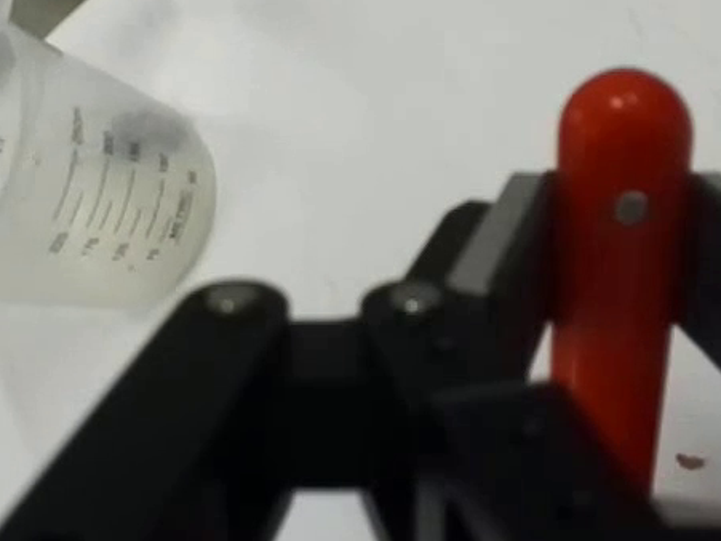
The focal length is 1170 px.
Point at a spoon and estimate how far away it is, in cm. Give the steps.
Pixel: (624, 132)
Edge pixels: (558, 275), (678, 284)
Size in pixels = √((678 - 558)² + (284 - 275)²) = 120 px
Real size ≈ 1.6 cm
Depth = focal length · real size / size in pixels = 1170 · 1.6 / 120 = 15.6 cm
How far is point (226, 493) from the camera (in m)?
0.104
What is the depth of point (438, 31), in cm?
34.2
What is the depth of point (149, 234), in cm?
35.4
